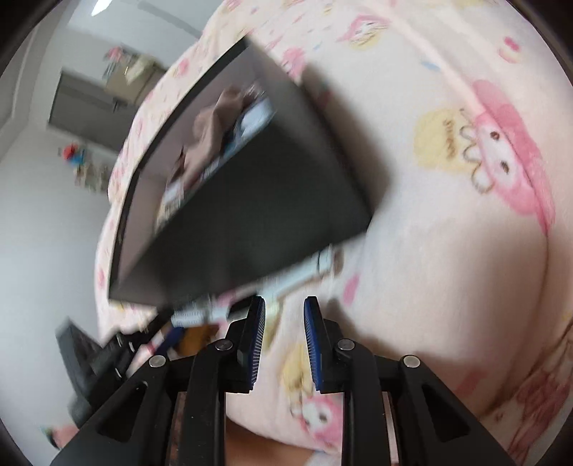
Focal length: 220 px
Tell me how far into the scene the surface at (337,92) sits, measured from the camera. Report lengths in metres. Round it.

Its depth is about 0.17 m.

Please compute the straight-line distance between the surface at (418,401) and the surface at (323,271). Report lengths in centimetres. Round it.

I'd say 10 cm.

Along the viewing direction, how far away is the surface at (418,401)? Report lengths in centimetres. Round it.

Roughly 4 cm.

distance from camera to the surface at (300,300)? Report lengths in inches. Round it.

It's 6 in away.

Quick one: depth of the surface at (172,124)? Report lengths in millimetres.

Approximately 253 mm.

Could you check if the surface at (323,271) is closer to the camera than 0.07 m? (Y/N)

N

